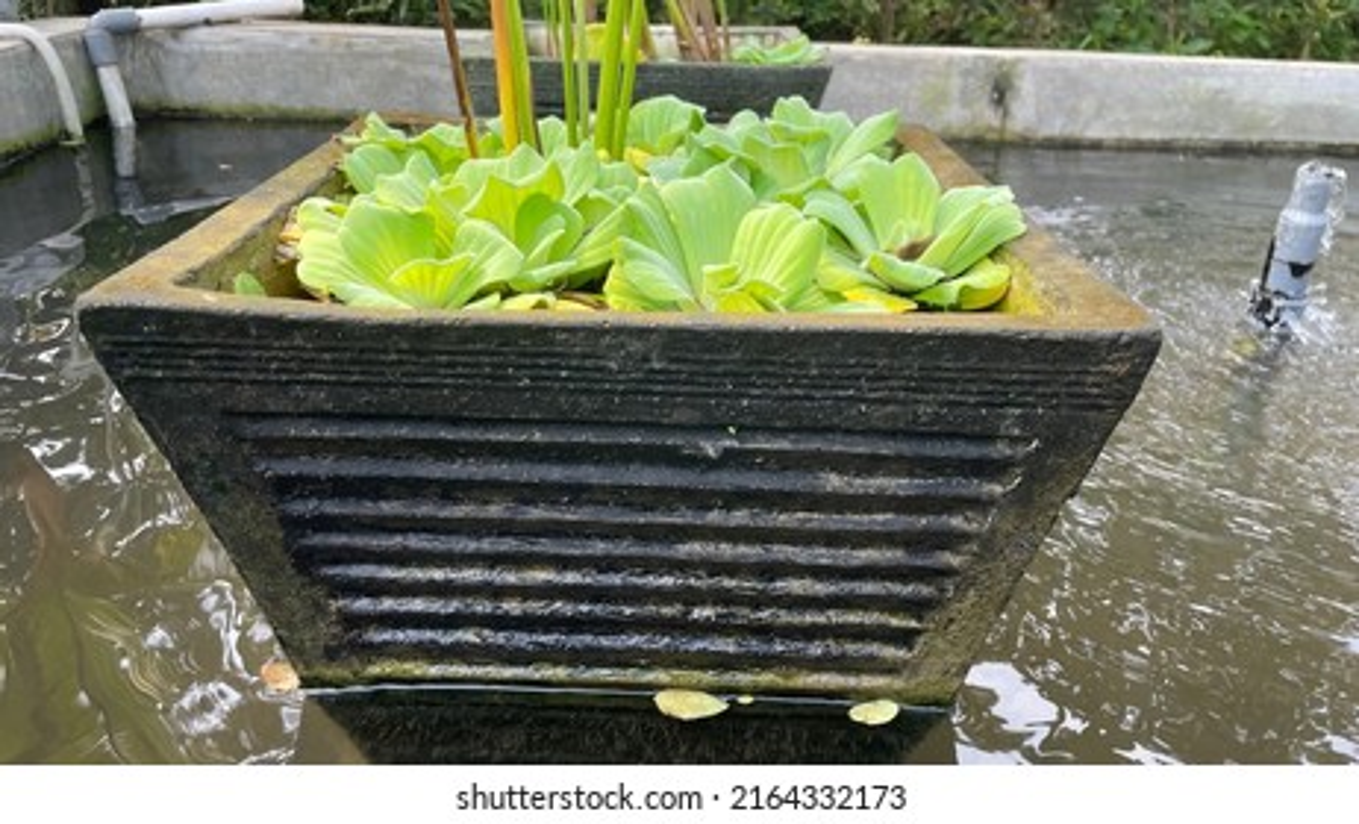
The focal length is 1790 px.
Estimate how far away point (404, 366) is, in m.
0.766
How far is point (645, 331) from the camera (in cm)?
75.6
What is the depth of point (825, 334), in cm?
75.6
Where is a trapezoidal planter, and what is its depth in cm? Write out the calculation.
Location: (619, 466)
Edge pixels: (151, 431), (1078, 484)
Span in pixels = sqrt((1078 - 151)**2 + (484 - 431)**2) = 929 px
Actual span ~ 42.0 cm
Distance from the camera = focal length * actual span / span in pixels = 1790 * 42.0 / 929 = 80.9 cm
